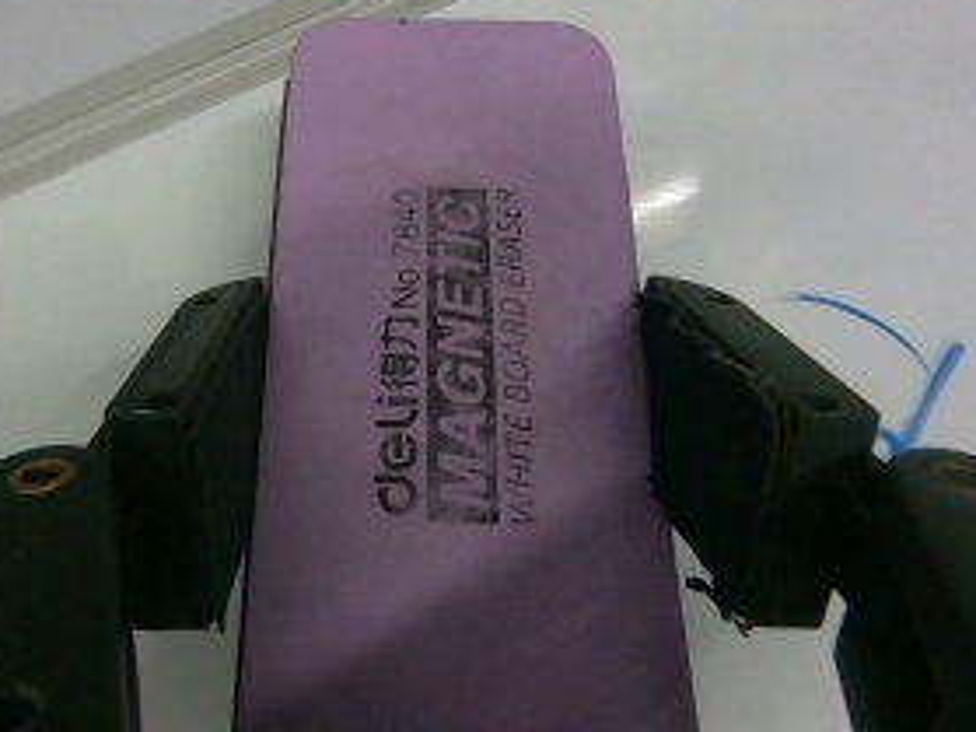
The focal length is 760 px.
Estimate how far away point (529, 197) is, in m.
0.097
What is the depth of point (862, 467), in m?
0.067
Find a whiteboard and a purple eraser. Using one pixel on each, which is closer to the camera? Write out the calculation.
Whiteboard: at (862, 40), depth ≈ 15.2 cm
Purple eraser: at (467, 597), depth ≈ 7.8 cm
Depths: 7.8 < 15.2
Closer to the camera: purple eraser
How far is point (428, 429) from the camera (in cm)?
8.5
